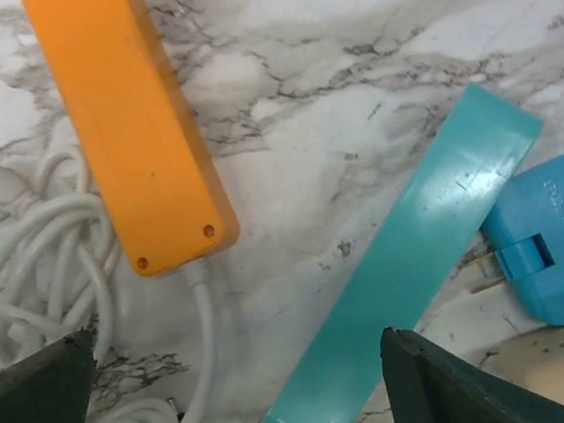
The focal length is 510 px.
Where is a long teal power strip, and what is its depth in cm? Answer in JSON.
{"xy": [485, 137], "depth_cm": 18.2}
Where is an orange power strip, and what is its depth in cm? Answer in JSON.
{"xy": [148, 157], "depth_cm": 23.5}
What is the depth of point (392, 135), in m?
0.24
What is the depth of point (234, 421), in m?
0.27
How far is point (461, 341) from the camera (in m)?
0.23
